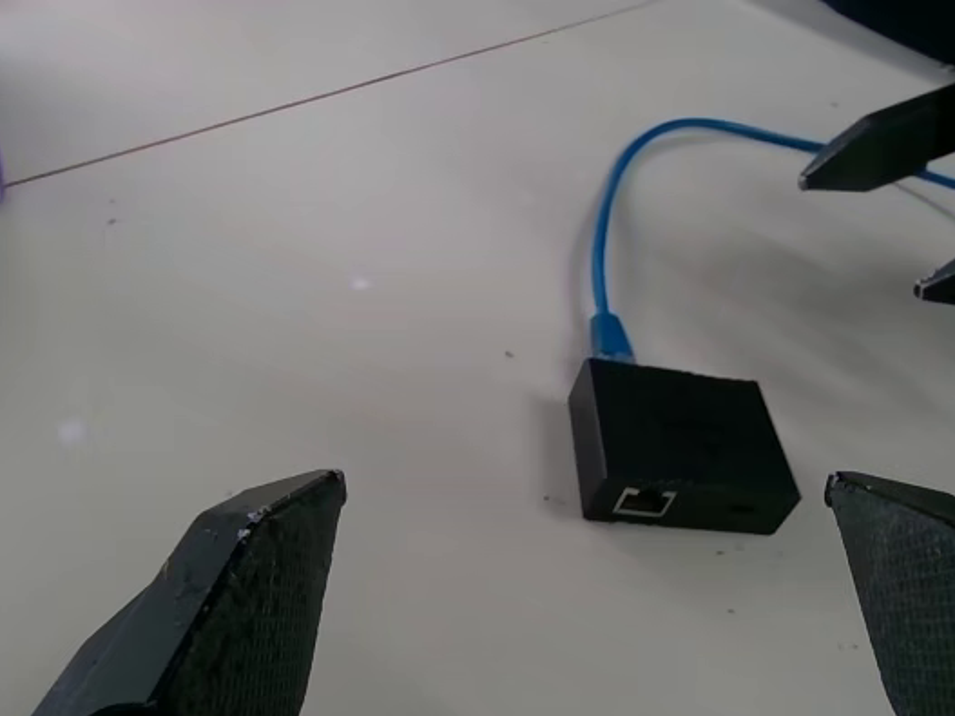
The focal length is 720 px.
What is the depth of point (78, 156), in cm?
23.9
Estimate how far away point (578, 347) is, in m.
0.229
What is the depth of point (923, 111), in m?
0.237
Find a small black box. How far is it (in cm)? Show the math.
Position in the image: (676, 448)
Endpoints: (573, 437), (783, 455)
Span in the image = sqrt((783 - 573)**2 + (455 - 437)**2) = 211 px
Actual span ~ 5.5 cm
Distance from the camera = focal length * actual span / span in the image = 720 * 5.5 / 211 = 18.8 cm
